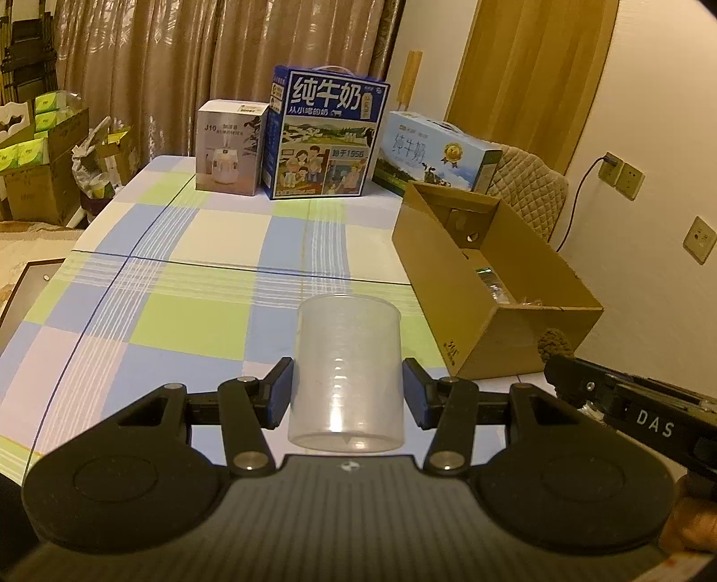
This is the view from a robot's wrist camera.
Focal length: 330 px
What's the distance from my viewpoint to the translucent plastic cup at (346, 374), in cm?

Approx. 13.1 cm.

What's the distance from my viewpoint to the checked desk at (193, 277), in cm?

Approx. 45.2 cm.

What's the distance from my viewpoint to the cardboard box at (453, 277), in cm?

Approx. 41.0 cm.

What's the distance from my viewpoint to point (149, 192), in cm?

Approx. 60.6 cm.

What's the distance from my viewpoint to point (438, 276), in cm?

Approx. 44.9 cm.

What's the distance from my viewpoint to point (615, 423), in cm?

Approx. 10.8 cm.

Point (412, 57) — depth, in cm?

Approx. 100.3 cm.

